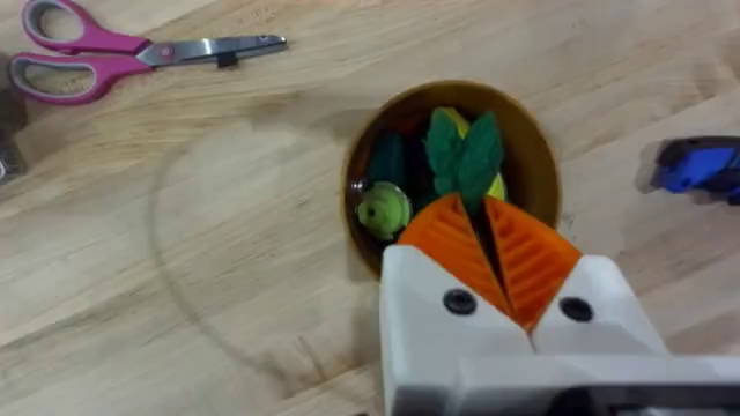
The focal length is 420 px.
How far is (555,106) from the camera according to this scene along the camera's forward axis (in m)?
0.367

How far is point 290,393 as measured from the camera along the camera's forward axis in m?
0.345

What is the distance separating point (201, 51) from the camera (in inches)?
13.52

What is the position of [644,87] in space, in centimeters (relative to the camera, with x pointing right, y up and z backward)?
(24.6, 11.1, -37.2)

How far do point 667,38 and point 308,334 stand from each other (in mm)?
408

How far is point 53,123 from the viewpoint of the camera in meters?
0.344

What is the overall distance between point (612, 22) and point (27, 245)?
1.739 feet

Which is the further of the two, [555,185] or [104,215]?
[104,215]

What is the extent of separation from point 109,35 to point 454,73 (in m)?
0.287

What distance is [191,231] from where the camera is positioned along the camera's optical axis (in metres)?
0.347

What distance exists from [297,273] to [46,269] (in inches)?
7.92

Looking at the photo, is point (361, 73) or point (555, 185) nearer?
point (555, 185)

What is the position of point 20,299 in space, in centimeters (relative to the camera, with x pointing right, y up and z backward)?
(-27.8, -7.0, -33.8)

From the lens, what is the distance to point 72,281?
13.41 inches

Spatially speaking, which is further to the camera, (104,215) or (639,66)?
(639,66)

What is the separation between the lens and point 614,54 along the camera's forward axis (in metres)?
0.372

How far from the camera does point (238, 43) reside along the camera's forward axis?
13.65 inches

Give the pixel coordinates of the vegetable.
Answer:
(465, 151)
